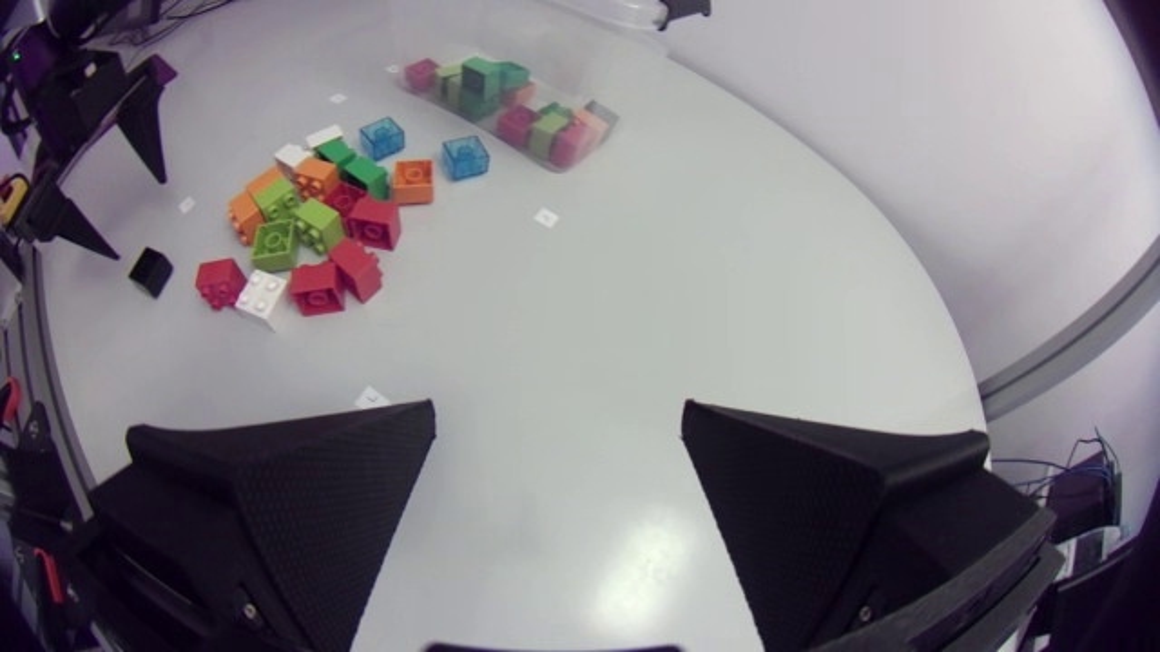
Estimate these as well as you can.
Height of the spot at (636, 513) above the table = 0.0 centimetres.
